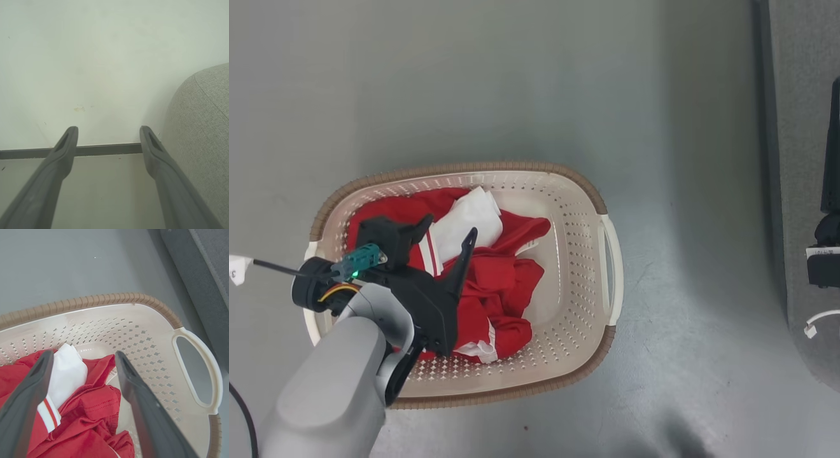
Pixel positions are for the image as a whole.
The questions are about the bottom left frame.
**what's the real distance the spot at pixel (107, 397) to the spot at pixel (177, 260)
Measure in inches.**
around 15.0 in

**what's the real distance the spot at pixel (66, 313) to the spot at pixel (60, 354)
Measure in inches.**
around 3.1 in

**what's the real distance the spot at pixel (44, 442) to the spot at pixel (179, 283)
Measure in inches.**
around 20.9 in

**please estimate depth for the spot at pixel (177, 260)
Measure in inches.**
around 16.3 in

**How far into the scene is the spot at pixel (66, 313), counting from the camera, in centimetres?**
around 16.4 cm

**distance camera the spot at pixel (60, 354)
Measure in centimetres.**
around 21.9 cm

